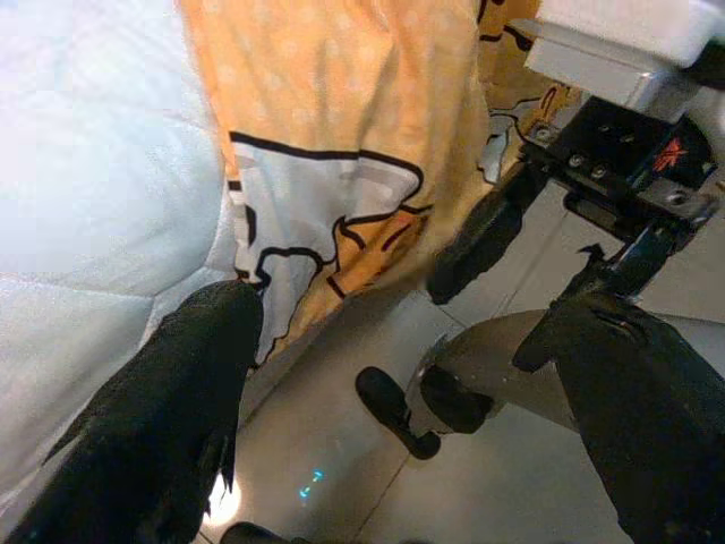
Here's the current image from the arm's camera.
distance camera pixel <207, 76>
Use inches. Pixel <207, 76> sits about 10.5 in away.
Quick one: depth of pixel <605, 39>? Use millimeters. I'd estimate 130 mm.
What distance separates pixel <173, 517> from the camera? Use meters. The camera is 0.063 m from pixel <173, 517>.
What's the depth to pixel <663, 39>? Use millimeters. Depth: 120 mm.
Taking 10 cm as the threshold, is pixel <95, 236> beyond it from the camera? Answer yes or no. Yes.
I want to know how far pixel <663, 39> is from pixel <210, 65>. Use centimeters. They're about 23.3 cm apart.
